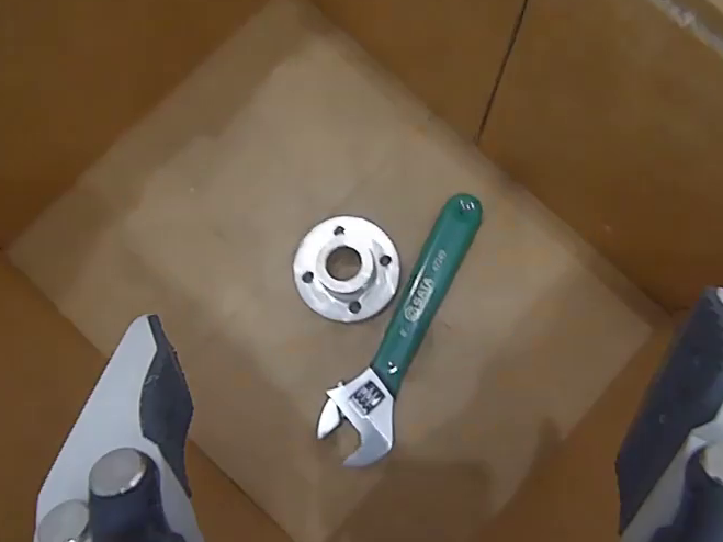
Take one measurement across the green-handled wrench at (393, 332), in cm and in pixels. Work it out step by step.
Real size ~ 13.0 cm
Edges: (355, 430), (445, 202)
Size in pixels = sqrt((445 - 355)**2 + (430 - 202)**2) = 245 px
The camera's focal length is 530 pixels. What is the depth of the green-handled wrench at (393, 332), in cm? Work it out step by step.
Depth = focal length * real size / size in pixels = 530 * 13.0 / 245 = 28.1 cm
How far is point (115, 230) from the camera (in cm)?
28.8
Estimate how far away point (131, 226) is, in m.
0.288
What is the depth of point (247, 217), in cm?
29.1
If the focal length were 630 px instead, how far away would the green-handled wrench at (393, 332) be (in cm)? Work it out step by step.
Depth = focal length * real size / size in pixels = 630 * 13.0 / 245 = 33.4 cm
